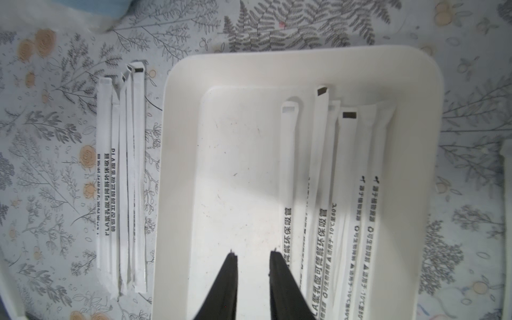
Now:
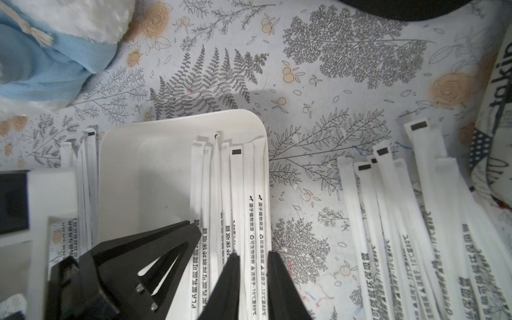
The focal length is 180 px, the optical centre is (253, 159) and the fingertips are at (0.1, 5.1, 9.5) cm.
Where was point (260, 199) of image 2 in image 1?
[376, 182]
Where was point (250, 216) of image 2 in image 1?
[358, 202]
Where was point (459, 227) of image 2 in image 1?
out of view
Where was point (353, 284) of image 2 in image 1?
[489, 305]
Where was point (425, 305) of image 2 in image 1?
out of view
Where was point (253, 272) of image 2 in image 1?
[352, 271]
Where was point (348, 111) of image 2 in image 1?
out of view
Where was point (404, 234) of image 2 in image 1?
out of view
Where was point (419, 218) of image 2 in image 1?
out of view
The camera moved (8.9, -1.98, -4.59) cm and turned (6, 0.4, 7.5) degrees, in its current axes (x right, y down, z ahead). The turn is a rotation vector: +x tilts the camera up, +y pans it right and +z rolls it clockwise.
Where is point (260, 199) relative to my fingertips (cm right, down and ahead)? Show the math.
In image 1: (376, 182)
Lens distortion: small
With the camera's turn undone = (376, 182) rotated by (-6, -0.4, -7.5) degrees = (379, 185)
Parallax in x = 379 - 260 = 119 px
Pixels from centre = 379 - 253 = 126 px
Depth = (focal length * move right - pixels from centre * move ahead) / parallax = (180 * 8.9 - 126 * (-4.59)) / 119 = (1602 - (-578.34)) / 119 = 2180.34 / 119 = 18.3 cm
Right of the camera ≈ 0.7 cm
Down from the camera ≈ 3.8 cm
Offset = (right, down, depth) - fingertips = (0.7, 3.8, 18.3) - (0.1, 5.1, 9.5) = (0.6, -1.3, 8.8) cm
Would the fingertips close on that exact spot? no
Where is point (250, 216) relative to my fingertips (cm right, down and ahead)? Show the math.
In image 1: (358, 202)
Lens distortion: small
With the camera's turn undone = (358, 202) rotated by (-6, -0.4, -7.5) degrees = (365, 208)
Parallax in x = 365 - 250 = 115 px
Pixels from centre = 365 - 253 = 112 px
Depth = (focal length * move right - pixels from centre * move ahead) / parallax = (180 * 8.9 - 112 * (-4.59)) / 115 = (1602 - (-514.08)) / 115 = 2116.08 / 115 = 18.4 cm
Right of the camera ≈ -0.3 cm
Down from the camera ≈ 5.4 cm
Offset = (right, down, depth) - fingertips = (-0.3, 5.4, 18.4) - (0.1, 5.1, 9.5) = (-0.4, 0.3, 8.9) cm
Would the fingertips close on that exact spot? no
